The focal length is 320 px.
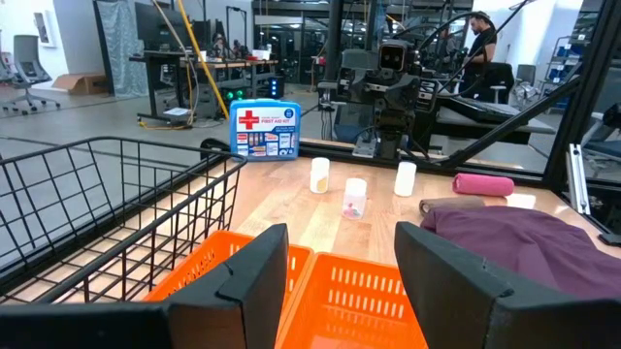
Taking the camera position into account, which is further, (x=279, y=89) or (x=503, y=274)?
(x=279, y=89)

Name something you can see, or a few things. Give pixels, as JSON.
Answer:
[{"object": "person", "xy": [482, 39]}]

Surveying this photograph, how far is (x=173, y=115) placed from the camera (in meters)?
4.205

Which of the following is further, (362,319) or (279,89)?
(279,89)

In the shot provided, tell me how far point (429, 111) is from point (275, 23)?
4.967 metres

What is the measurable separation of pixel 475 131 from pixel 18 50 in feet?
18.989

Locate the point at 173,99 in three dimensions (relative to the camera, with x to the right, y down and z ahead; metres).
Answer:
(-2.106, -1.177, 4.703)

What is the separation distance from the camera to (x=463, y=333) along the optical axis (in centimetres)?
6.7

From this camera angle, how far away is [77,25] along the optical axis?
16.086 feet

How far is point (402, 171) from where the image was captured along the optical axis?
23.45 inches

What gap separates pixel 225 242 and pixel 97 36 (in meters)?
6.482

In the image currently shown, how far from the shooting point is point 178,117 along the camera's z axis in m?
4.226

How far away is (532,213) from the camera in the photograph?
0.421m

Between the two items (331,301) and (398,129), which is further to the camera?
(398,129)

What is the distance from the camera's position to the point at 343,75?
0.601 metres

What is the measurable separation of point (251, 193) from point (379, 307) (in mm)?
333

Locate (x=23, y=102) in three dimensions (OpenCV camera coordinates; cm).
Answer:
(-407.4, -106.0, 437.4)

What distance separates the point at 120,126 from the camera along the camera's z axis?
3892mm
